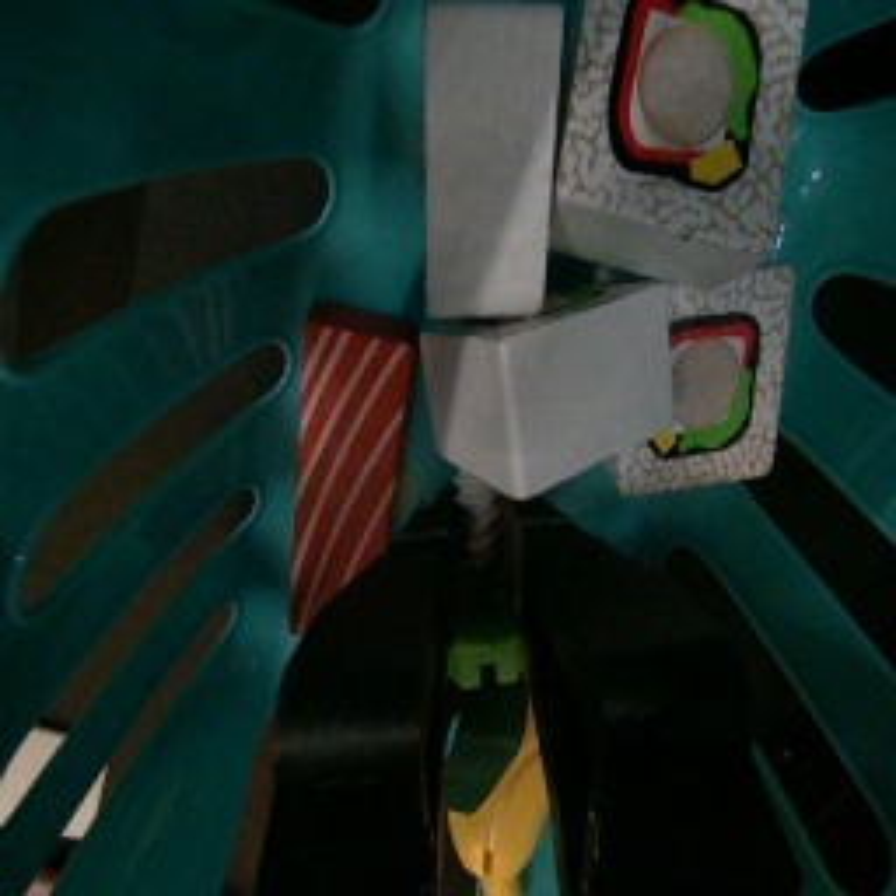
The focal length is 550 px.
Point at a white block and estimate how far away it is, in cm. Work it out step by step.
Location: (491, 71)
Edges: (428, 161), (551, 161)
Size in pixels = 551 - 428 = 123 px
True size ≈ 2.2 cm
Depth = focal length × true size / size in pixels = 550 × 2.2 / 123 = 9.8 cm
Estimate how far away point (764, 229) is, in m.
0.102
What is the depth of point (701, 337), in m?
0.126
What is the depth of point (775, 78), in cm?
9.8
